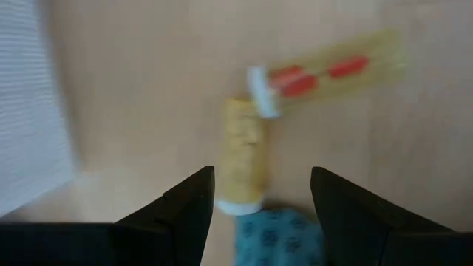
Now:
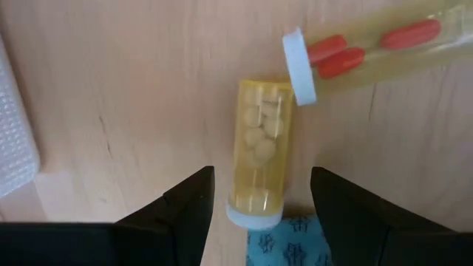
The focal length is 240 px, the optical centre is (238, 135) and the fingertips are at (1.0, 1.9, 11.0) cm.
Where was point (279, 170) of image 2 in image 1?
[256, 168]
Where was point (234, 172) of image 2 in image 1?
[223, 171]
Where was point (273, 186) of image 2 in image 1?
[251, 181]
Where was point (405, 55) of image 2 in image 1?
[346, 79]
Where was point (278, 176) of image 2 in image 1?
[255, 173]
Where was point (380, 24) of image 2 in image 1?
[325, 57]
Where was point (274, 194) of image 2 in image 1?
[252, 187]
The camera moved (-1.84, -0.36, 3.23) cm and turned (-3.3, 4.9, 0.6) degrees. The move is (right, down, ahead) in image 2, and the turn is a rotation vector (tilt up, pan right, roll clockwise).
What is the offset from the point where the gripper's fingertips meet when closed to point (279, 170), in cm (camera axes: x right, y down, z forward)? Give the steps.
Match in image 1: (256, 168)
Lens distortion: small
Corrected for the turn = (256, 168) rotated by (3.3, -4.9, -0.6) degrees = (236, 154)
Disparity in x = 236 − 279 = -43 px
Pixels from centre = 236 − 238 = -2 px
Depth = (focal length × move right − pixels from centre × move ahead) / disparity = (240 × (-1.84) − (-2) × 3.23) / (-43) = (-441.6 − (-6.46)) / (-43) = -435.14 / (-43) = 10.1 cm
Right of the camera = (x − centre x) × depth / focal length = (279 − 238) × 10.1 / 240 = 1.7 cm
Down from the camera = (y − centre y) × depth / focal length = (170 − 135) × 10.1 / 240 = 1.5 cm
Offset = (right, down, depth) − fingertips = (1.7, 1.5, 10.1) − (1.0, 1.9, 11.0) = (0.7, -0.4, -0.9) cm
If I closed now, would that point be between the fingertips? yes
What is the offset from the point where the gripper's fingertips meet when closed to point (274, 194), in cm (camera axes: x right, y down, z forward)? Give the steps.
Match in image 1: (252, 187)
Lens distortion: small
Corrected for the turn = (252, 187) rotated by (3.3, -4.9, -0.6) degrees = (232, 173)
Disparity in x = 232 − 274 = -42 px
Pixels from centre = 232 − 238 = -6 px
Depth = (focal length × move right − pixels from centre × move ahead) / disparity = (240 × (-1.84) − (-6) × 3.23) / (-42) = (-441.6 − (-19.38)) / (-42) = -422.22 / (-42) = 10.1 cm
Right of the camera = (x − centre x) × depth / focal length = (274 − 238) × 10.1 / 240 = 1.5 cm
Down from the camera = (y − centre y) × depth / focal length = (194 − 135) × 10.1 / 240 = 2.5 cm
Offset = (right, down, depth) − fingertips = (1.5, 2.5, 10.1) − (1.0, 1.9, 11.0) = (0.5, 0.6, -0.9) cm
If I closed now, would that point be between the fingertips? yes
